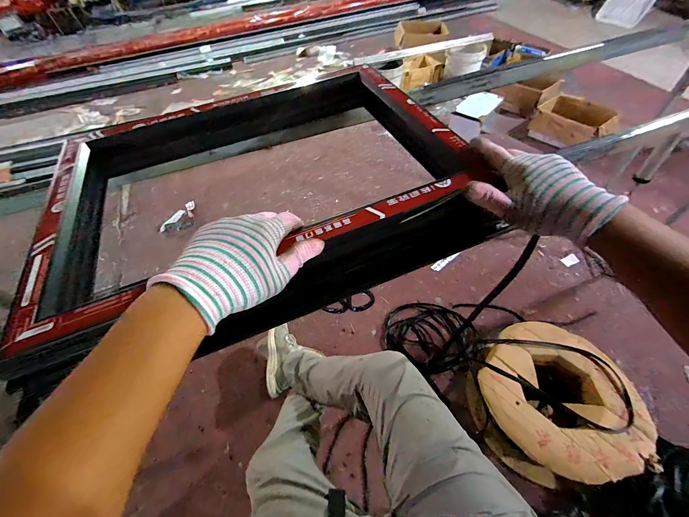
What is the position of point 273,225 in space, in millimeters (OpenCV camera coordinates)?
(-68, -32, 285)

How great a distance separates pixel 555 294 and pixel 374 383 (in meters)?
1.183

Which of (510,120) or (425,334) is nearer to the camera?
(425,334)

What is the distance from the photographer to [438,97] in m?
0.774

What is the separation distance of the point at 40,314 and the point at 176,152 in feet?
1.678

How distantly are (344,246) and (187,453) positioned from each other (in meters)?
1.098

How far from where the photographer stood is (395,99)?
50.8 cm

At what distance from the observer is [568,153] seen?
0.538 m

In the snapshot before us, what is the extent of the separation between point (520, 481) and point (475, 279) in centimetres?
77.8

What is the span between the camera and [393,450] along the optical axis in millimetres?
572

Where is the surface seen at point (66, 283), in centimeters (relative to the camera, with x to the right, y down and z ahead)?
(-33.4, 3.0, 35.3)

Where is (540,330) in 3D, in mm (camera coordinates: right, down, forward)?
(724, 263, 1083)

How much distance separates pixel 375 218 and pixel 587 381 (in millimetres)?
1078

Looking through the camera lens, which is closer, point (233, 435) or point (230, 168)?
point (233, 435)

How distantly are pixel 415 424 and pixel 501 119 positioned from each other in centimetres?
259.0

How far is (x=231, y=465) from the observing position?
3.564ft

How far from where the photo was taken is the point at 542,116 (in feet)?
7.173

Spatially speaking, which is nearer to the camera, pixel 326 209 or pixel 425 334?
pixel 425 334

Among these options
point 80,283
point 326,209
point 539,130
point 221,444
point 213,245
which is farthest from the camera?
point 539,130

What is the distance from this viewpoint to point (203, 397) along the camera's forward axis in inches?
45.01

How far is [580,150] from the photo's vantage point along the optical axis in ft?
1.720

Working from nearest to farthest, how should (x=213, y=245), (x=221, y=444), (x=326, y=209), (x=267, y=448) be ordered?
(x=213, y=245)
(x=267, y=448)
(x=221, y=444)
(x=326, y=209)

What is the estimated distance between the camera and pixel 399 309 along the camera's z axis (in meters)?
1.313
